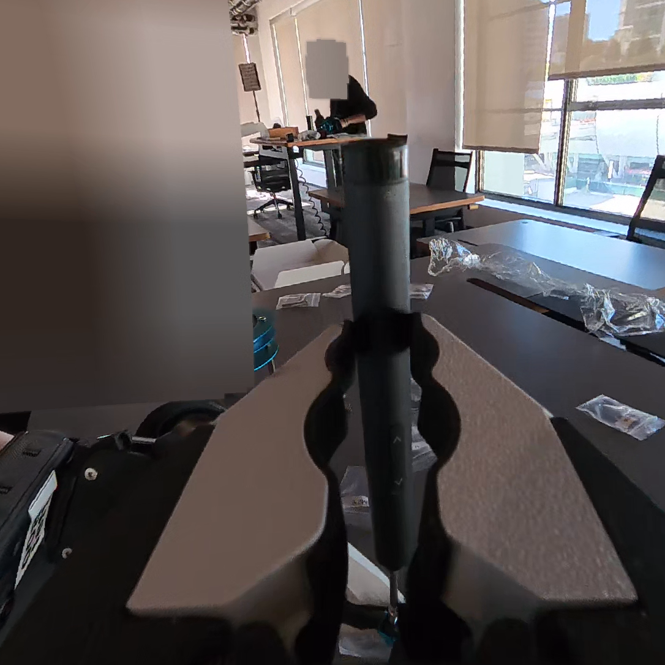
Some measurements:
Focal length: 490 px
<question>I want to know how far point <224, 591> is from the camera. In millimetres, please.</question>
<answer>I'd estimate 65 millimeters.</answer>
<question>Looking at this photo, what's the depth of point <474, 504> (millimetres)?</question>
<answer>Approximately 73 millimeters.</answer>
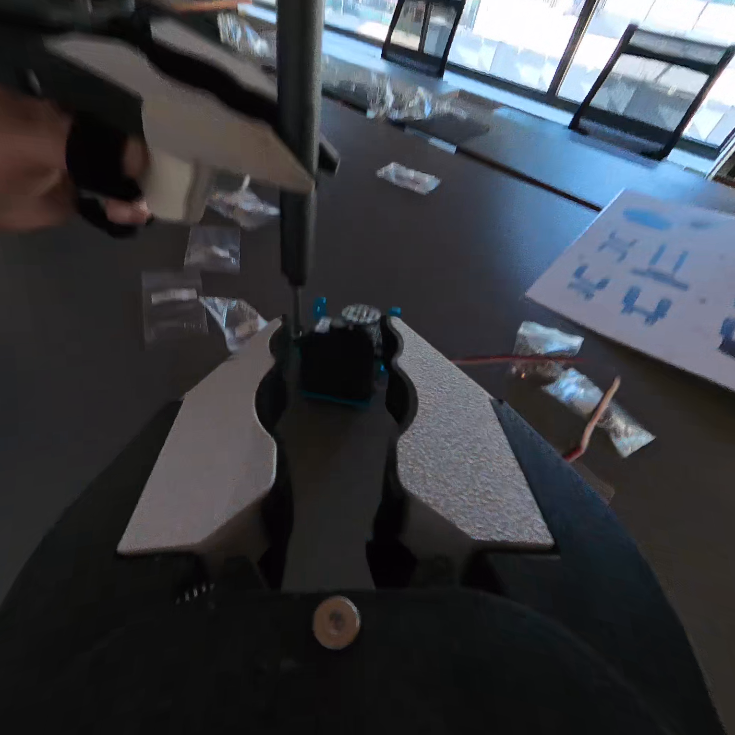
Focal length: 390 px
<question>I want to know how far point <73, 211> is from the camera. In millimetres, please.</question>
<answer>I'd estimate 208 millimeters.</answer>
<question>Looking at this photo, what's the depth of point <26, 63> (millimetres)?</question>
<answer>Approximately 117 millimeters.</answer>
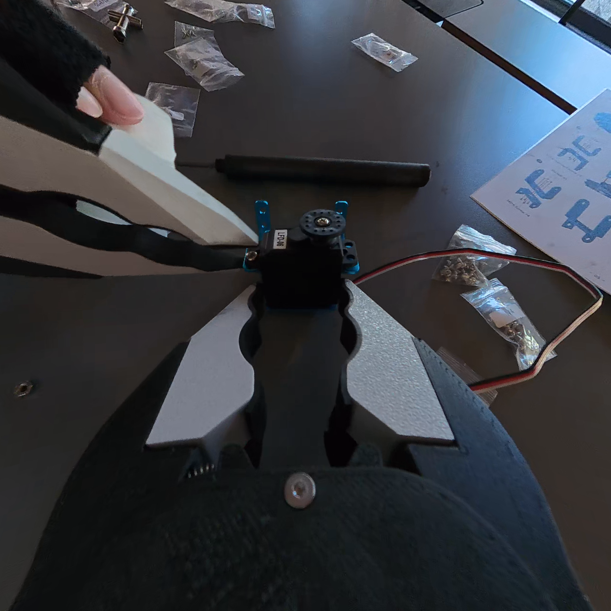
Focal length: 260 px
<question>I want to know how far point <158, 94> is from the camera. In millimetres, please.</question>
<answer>I'd estimate 219 millimeters.</answer>
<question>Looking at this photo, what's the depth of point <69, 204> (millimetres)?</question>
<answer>Approximately 110 millimeters.</answer>
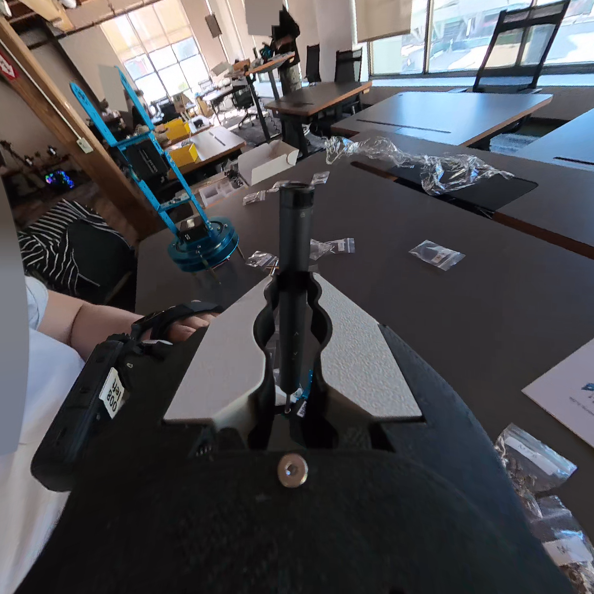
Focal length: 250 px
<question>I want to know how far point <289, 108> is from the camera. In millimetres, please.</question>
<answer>I'd estimate 2639 millimeters.</answer>
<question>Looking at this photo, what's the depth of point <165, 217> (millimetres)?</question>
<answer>Approximately 395 millimeters.</answer>
